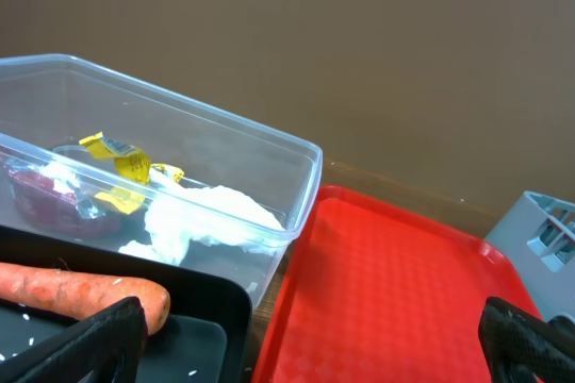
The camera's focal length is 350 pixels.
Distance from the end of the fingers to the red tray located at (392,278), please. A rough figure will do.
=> 32 cm, roughly.
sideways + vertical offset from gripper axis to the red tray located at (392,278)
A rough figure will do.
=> It's 9 cm right and 19 cm down.
